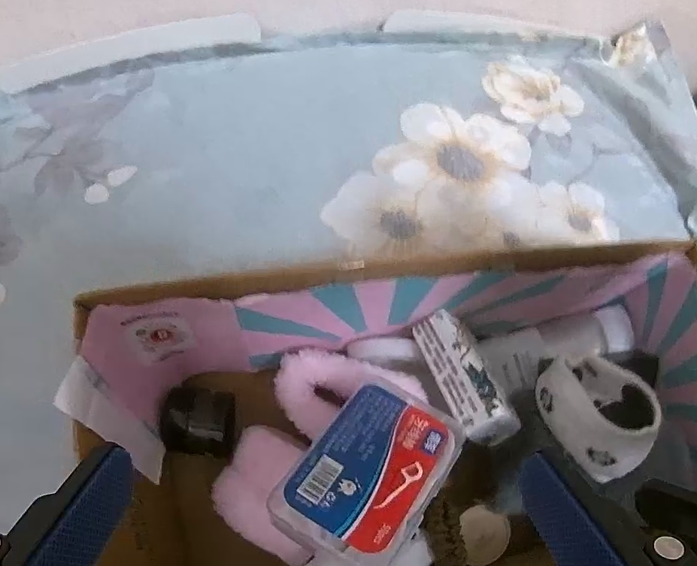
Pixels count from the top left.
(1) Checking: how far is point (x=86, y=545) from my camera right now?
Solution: Roughly 73 millimetres
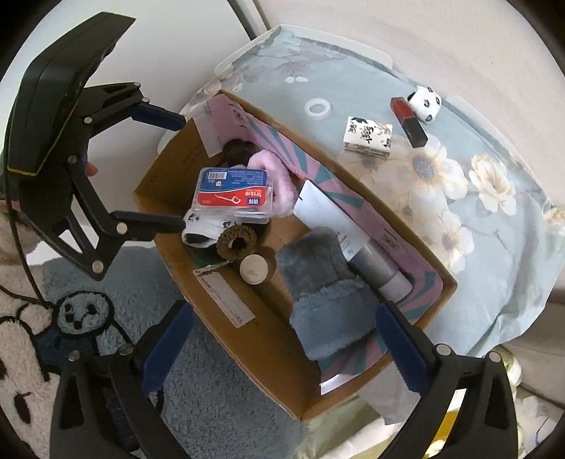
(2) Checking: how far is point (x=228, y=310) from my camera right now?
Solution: Roughly 193 millimetres
